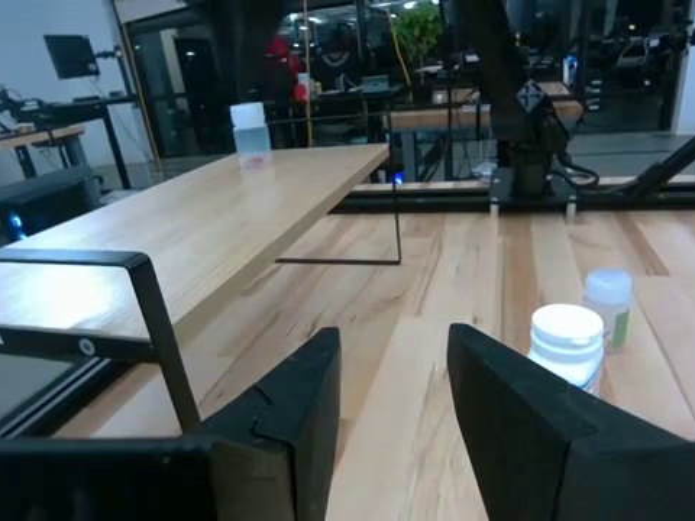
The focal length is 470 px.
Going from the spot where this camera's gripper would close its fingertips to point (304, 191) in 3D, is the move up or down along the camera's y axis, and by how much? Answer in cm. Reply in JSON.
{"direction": "up", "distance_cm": 7.3}

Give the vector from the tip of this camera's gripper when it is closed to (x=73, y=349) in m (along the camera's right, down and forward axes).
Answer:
(-0.126, 0.017, 0.087)

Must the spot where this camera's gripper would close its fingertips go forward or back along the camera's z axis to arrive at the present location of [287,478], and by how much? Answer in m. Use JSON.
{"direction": "back", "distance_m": 0.054}

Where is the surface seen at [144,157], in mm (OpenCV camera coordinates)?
(-1481, -754, 3415)

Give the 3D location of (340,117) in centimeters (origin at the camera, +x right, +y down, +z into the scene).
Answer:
(-3.6, -78.8, 259.9)

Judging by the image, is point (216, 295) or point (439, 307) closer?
point (216, 295)

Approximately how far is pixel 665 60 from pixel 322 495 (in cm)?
405.4

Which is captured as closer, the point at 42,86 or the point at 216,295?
the point at 216,295

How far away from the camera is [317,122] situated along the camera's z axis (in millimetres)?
2650

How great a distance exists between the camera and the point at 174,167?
3463 millimetres

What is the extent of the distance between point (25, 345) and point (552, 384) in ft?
0.72

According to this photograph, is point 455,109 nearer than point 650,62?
Yes

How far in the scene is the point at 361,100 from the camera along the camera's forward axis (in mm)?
2576

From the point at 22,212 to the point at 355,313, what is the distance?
2.00 m

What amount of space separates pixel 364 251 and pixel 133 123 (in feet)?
10.71

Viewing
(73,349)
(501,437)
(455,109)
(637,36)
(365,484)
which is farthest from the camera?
(637,36)

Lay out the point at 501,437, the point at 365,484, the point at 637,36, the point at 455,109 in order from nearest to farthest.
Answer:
the point at 501,437
the point at 365,484
the point at 455,109
the point at 637,36

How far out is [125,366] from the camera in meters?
0.44

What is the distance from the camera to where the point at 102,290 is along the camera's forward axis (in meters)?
0.23

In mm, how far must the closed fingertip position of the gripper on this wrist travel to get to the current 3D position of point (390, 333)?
340

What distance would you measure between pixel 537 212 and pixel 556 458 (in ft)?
2.35

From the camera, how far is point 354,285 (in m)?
0.55

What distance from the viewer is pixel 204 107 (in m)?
3.54

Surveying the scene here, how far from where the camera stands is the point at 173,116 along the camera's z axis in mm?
3579

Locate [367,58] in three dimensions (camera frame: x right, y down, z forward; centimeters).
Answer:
(11.3, -116.9, 271.8)

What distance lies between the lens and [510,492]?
0.242 ft

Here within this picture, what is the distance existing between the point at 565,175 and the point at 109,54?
362.3cm
